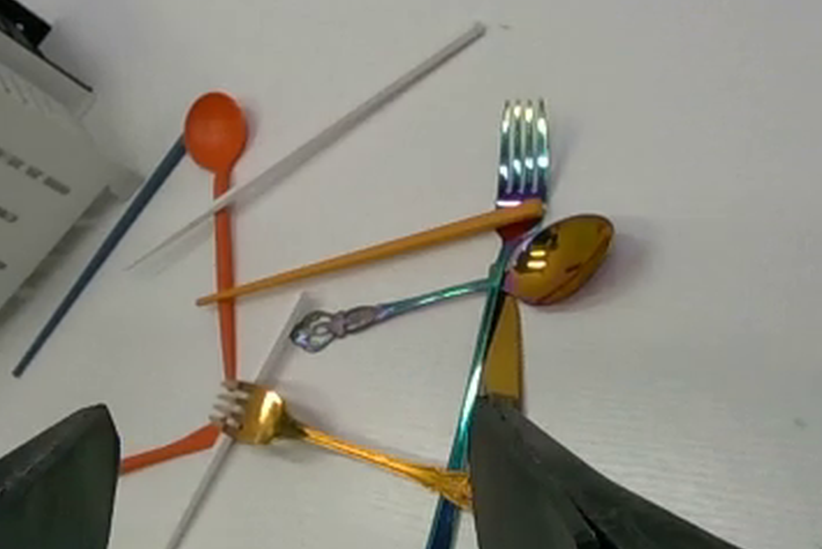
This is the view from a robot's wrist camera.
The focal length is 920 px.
With x increasing to the right across the image, is the x-coordinate of the gold spoon located at (563, 255) greater than that of the gold fork located at (251, 411)?

yes

Moving sideways, through which edge could the orange spoon located at (214, 121) leave the frame only after the longer trip: right or left?

right

If this photo were flipped upside down, would the gold fork located at (251, 411) appear below the orange spoon located at (214, 121)?

no

Hauling the white stick located at (471, 35) over to the gold fork located at (251, 411), which side of the white stick located at (471, 35) is the leading side, right or left?

left

Reading the image from its top edge downward, does the orange spoon located at (214, 121) come before the white stick located at (471, 35)?

no

Should someone behind the camera, looking the same way, grab the gold spoon located at (563, 255) with their right or left hand if they want to reach across their body?

left

